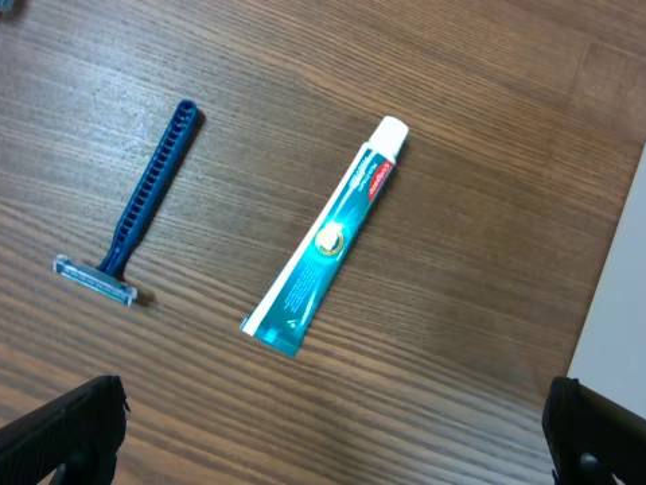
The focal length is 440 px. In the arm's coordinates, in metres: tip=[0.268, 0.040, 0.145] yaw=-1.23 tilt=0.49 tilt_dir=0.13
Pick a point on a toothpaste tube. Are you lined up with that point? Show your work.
Toothpaste tube: at (275, 324)
Going straight down, the gripper lands at: (305, 310)
Error right in the picture ~ -0.017 m
Error up in the picture ~ -0.008 m
Picture right, in the arm's axes = (cos(yaw), sin(yaw)) = (cos(-1.23), sin(-1.23)) = (0.334, -0.942)
Picture up, in the arm's axes = (-sin(yaw), cos(yaw)) = (0.942, 0.334)
Move = error right * picture right + error up * picture up = -0.017 * (0.334, -0.942) + (-0.008) * (0.942, 0.334) = (-0.013, 0.013) m
New position = tip + move = (0.268, 0.040) + (-0.013, 0.013) = (0.255, 0.053) m
Distance to move = sqrt((-0.013)**2 + 0.013**2) = 0.018 m
Lined up (within 0.02 m)? 0.018 < 0.02, so yes
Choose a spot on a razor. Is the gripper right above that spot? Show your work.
Razor: at (101, 278)
Going straight down, the gripper lands at: (305, 310)
Error right in the picture ~ -0.105 m
Error up in the picture ~ 0.018 m
Picture right, in the arm's axes = (cos(yaw), sin(yaw)) = (cos(-1.23), sin(-1.23)) = (0.334, -0.942)
Picture up, in the arm's axes = (-sin(yaw), cos(yaw)) = (0.942, 0.334)
Move = error right * picture right + error up * picture up = -0.105 * (0.334, -0.942) + 0.018 * (0.942, 0.334) = (-0.018, 0.105) m
New position = tip + move = (0.268, 0.040) + (-0.018, 0.105) = (0.250, 0.145) m
Distance to move = sqrt((-0.018)**2 + 0.105**2) = 0.107 m
Lined up (within 0.02 m)? 0.107 >= 0.02, so no
